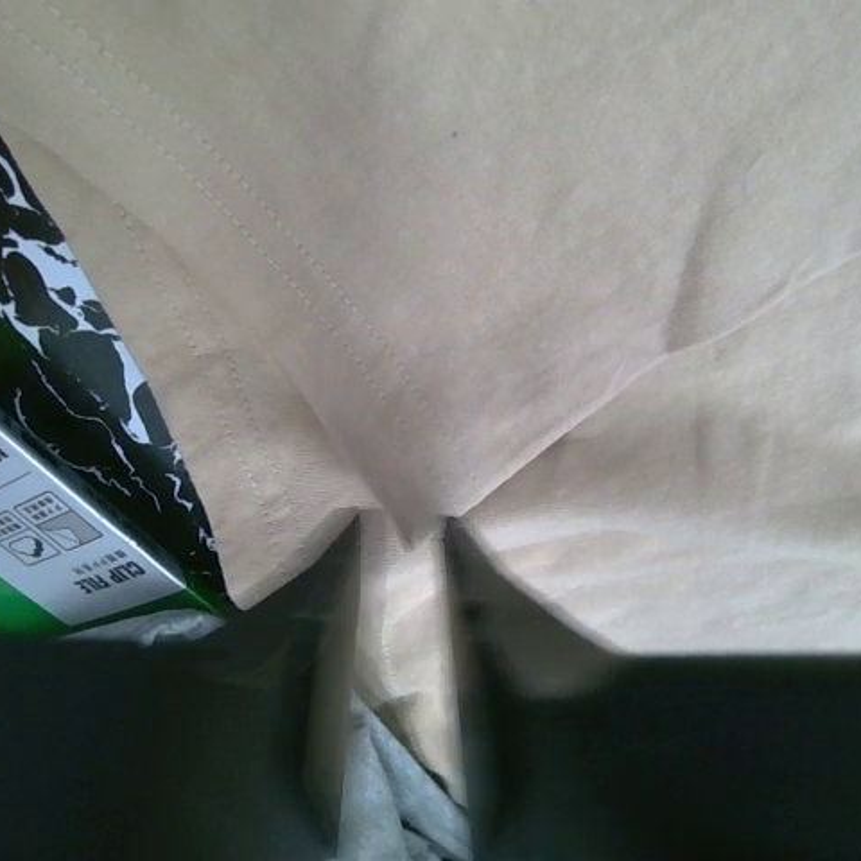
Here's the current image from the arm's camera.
Input: To reach the tan cloth at column 393, row 241, which is stationary, would the grey cloth at column 400, row 817 move closer to the camera or farther from the camera?
Output: closer
Input: In the image, should the tan cloth at column 393, row 241 move up or down to reach the grey cloth at column 400, row 817?
Output: down
